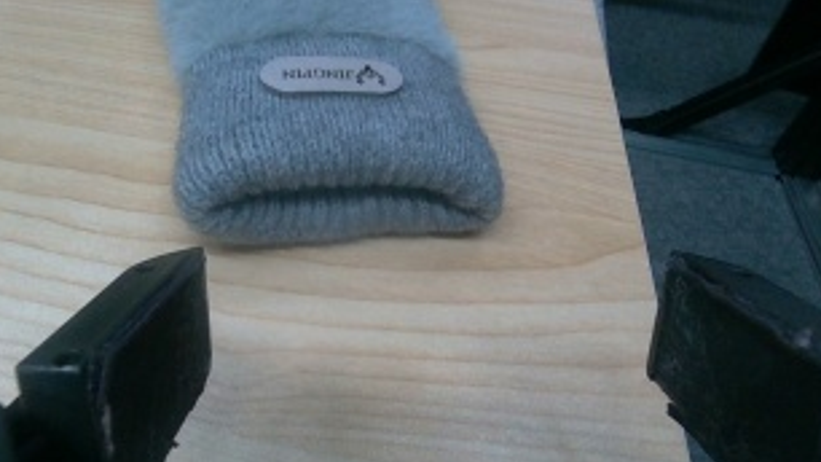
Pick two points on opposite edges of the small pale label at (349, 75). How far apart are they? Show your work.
Actual size ≈ 3.8 cm
Endpoints: (261, 75), (401, 75)
Apparent size = 401 - 261 = 140 px
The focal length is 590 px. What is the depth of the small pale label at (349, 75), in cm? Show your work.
Depth = focal length · actual size / apparent size = 590 · 3.8 / 140 = 16.0 cm
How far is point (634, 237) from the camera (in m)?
0.173
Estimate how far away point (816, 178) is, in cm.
111.9
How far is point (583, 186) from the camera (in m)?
0.186
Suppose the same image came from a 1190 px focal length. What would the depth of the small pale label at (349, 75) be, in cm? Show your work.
Depth = focal length · actual size / apparent size = 1190 · 3.8 / 140 = 32.3 cm
